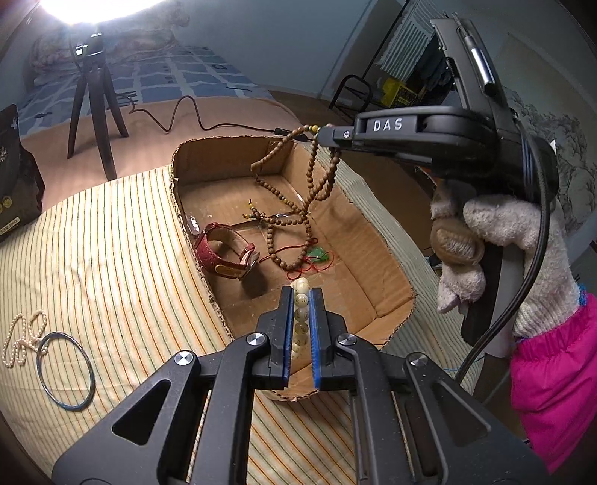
[request] What's the depth to pixel <296, 379>?
[reply] 16.8 centimetres.
[request] What's the depth to pixel <235, 257>?
[reply] 22.5 centimetres.
[request] What's the depth to pixel <281, 200>?
[reply] 29.5 centimetres.
